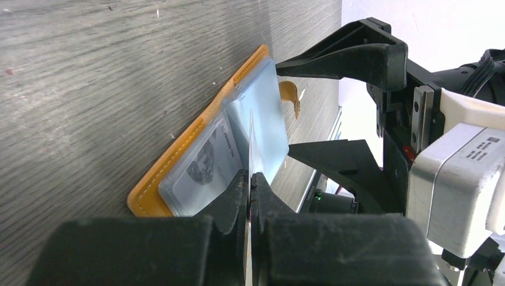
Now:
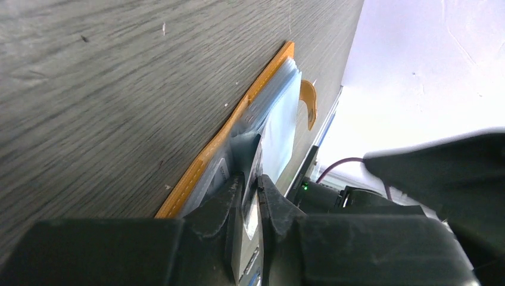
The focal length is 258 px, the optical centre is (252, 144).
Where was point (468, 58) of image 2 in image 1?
[450, 58]
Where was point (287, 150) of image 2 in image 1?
[282, 139]
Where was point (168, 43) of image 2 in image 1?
[161, 23]
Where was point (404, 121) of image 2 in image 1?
hidden
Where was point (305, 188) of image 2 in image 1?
[319, 198]
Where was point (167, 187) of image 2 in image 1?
[172, 136]
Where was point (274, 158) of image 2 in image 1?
[269, 141]
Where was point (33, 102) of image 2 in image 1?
[82, 38]
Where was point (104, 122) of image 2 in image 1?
[123, 65]
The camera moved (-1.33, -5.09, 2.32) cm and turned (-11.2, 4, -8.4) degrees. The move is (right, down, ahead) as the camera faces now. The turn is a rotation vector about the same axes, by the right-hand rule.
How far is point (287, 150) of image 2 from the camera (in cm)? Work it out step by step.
In image 1: (282, 139)
Lens distortion: small
Without the rotation = (282, 139) rotated by (11.2, -4, 8.4) degrees = (268, 91)
Parallax in y = 91 - 150 = -59 px
Pixels from centre = 91 - 144 = -53 px
Depth = (focal length * move down - pixels from centre * move ahead) / parallax = (258 * (-5.09) - (-53) * 2.32) / (-59) = (-1313.22 - (-122.96)) / (-59) = -1190.26 / (-59) = 20.2 cm
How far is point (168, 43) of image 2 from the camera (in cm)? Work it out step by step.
In image 1: (161, 23)
Lens distortion: small
Without the rotation = (161, 23) rotated by (11.2, -4, 8.4) degrees = (153, -66)
Parallax in y = -66 - 43 = -109 px
Pixels from centre = -66 - 144 = -210 px
Depth = (focal length * move down - pixels from centre * move ahead) / parallax = (258 * (-5.09) - (-210) * 2.32) / (-109) = (-1313.22 - (-487.2)) / (-109) = -826.02 / (-109) = 7.6 cm
